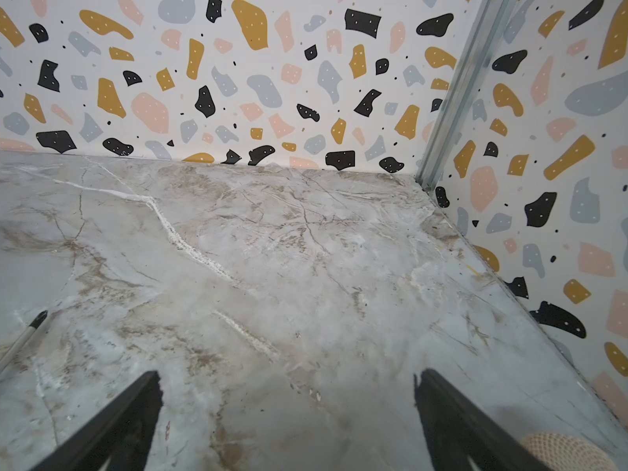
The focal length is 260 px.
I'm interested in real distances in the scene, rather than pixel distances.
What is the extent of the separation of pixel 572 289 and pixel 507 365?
0.146m

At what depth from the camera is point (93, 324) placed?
0.196m

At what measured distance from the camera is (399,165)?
1.719 feet

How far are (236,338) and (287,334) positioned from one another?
0.042 m

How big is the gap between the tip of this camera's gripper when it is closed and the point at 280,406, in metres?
0.103

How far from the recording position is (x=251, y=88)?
41.1cm

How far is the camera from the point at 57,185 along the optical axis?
1.059 ft

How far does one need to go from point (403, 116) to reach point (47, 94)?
1.893 feet

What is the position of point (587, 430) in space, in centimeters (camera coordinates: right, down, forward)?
(18.9, 12.7, 20.2)

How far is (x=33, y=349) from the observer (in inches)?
6.92

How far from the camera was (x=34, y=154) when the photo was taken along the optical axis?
1.220 ft

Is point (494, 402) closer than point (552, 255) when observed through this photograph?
Yes

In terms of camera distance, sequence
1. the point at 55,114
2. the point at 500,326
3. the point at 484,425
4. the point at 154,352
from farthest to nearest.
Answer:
the point at 55,114, the point at 500,326, the point at 154,352, the point at 484,425

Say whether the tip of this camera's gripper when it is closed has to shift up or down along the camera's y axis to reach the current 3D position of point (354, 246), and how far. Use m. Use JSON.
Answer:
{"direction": "up", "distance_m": 0.038}

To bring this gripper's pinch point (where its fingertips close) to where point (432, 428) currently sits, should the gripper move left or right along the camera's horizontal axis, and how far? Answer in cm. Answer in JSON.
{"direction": "right", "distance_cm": 4.6}

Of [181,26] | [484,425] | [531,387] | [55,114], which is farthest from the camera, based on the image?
[55,114]

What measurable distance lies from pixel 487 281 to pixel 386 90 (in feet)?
1.018

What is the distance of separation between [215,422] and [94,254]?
0.664ft

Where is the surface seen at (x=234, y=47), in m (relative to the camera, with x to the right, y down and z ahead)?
(-0.118, -0.258, 0.378)

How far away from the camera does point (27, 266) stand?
22.4cm

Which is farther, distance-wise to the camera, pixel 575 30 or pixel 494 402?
pixel 575 30

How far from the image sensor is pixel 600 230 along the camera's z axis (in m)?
0.287

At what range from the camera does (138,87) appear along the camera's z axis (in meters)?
0.386

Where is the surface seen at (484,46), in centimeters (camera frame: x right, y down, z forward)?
(24.5, -25.6, 40.5)

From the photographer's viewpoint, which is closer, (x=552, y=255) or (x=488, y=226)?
(x=552, y=255)

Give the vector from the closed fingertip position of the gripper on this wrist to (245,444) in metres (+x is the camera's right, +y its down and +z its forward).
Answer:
(-0.035, 0.069, 0.064)

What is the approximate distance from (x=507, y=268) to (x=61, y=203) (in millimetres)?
580
